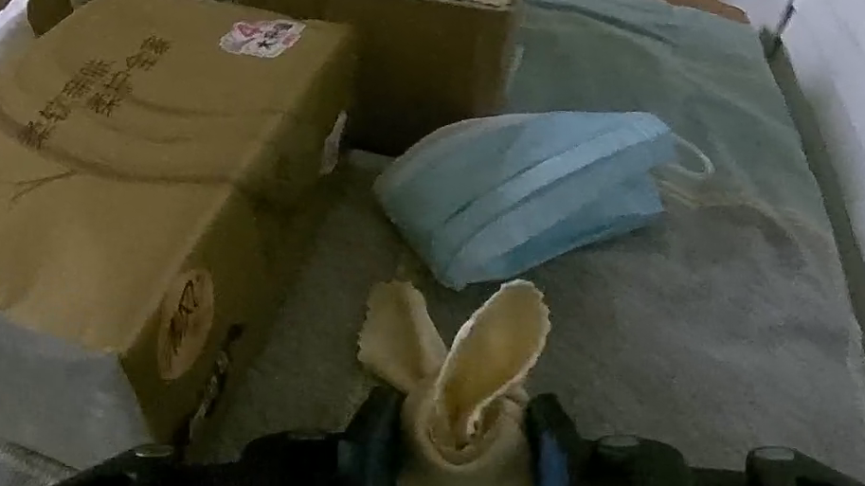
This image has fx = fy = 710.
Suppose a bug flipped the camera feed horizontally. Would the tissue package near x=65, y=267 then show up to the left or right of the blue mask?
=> Right
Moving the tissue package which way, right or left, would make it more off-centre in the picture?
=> Left
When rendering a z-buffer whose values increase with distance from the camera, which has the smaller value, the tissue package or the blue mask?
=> The tissue package
